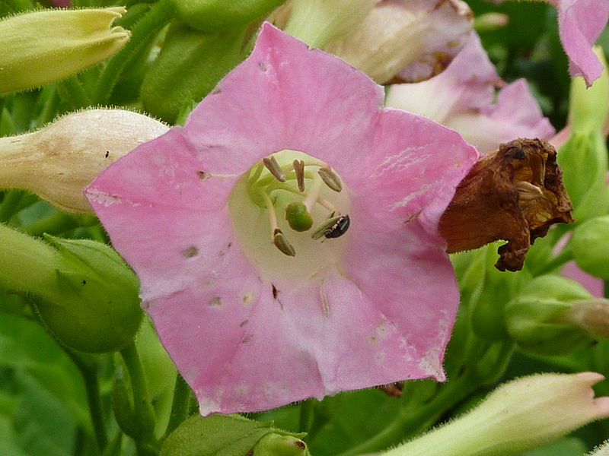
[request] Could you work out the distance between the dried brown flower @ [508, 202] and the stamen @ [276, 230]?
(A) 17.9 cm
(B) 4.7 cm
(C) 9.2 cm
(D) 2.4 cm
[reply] (D)
